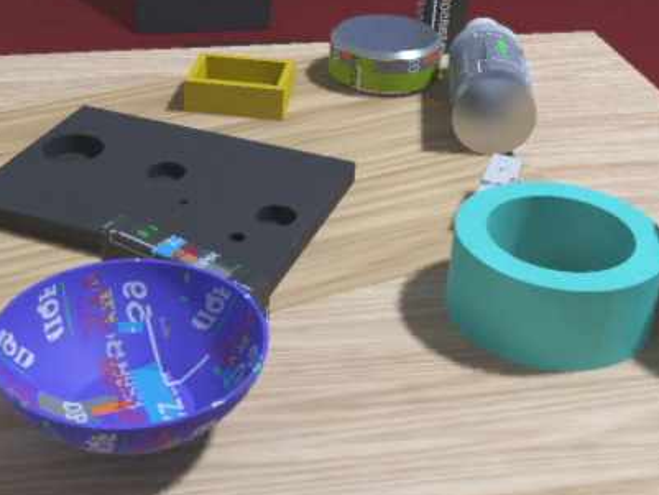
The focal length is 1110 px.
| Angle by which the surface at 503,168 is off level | 0 degrees |
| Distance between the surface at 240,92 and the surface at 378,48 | 11.2 cm |
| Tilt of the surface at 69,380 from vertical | 50 degrees |
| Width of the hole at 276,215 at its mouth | 2.4 cm |
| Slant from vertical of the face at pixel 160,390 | 90 degrees |
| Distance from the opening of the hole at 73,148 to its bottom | 1.3 cm |
